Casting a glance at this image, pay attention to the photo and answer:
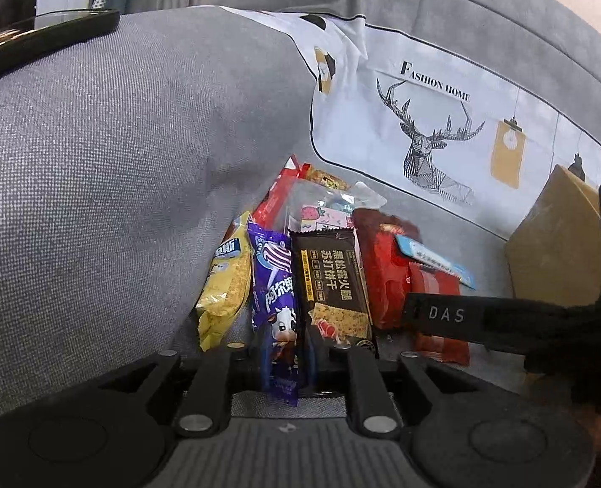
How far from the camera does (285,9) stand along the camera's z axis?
1.509 feet

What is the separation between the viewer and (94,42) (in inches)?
4.04

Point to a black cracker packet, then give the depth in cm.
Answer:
(334, 287), 20.8 cm

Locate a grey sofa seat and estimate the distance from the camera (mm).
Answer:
[446, 223], 344 mm

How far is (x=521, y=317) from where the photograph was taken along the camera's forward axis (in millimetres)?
125

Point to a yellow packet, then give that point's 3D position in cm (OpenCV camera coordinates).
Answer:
(225,287), at (-4.8, 2.7, 19.4)

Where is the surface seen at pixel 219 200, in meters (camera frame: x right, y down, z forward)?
(-0.051, -0.027, 0.192)

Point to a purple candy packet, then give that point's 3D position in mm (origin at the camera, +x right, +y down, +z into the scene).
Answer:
[275, 295], at (-15, 32, 192)

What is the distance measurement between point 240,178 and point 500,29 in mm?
554

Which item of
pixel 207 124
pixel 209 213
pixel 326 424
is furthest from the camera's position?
pixel 209 213

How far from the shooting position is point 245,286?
20.5 cm

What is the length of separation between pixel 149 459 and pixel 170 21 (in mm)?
224

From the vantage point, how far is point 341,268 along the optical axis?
21.8 centimetres

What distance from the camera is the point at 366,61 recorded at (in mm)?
448

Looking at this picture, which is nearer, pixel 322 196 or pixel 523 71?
pixel 322 196

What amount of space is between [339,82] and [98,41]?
1.203 feet

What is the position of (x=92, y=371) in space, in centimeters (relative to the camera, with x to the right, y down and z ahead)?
(-8.2, 5.0, 9.7)

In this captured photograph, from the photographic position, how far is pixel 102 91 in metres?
0.094

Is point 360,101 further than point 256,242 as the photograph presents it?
Yes

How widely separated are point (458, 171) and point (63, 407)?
19.60 inches

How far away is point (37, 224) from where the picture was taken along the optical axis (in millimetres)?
71
